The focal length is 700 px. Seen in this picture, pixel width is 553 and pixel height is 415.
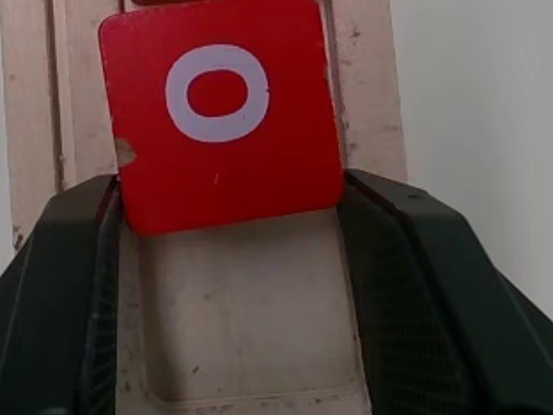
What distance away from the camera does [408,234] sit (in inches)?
3.14

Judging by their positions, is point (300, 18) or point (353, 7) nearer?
point (300, 18)

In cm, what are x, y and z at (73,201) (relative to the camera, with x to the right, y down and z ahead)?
(-2.5, -0.1, 8.6)

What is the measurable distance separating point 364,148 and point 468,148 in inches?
0.76

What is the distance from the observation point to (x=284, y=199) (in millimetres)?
94

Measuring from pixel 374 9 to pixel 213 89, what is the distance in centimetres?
3.8

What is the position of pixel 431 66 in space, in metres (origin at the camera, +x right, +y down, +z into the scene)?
(0.026, -0.024, 0.121)

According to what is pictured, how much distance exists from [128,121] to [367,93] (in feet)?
0.141

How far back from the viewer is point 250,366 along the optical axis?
114mm

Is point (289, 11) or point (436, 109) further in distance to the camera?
point (436, 109)

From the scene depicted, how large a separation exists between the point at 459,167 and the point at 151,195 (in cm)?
5.7

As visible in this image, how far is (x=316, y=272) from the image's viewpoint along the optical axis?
0.116 metres

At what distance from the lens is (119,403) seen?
108 mm

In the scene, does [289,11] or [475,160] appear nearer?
[289,11]

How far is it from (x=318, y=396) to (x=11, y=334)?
0.209ft

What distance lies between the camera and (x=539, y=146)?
126mm

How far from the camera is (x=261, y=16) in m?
0.092

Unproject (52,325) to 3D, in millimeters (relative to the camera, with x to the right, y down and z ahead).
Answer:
(-21, 11, 65)

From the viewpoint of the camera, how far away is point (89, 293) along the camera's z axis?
68mm

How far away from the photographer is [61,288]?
68 millimetres
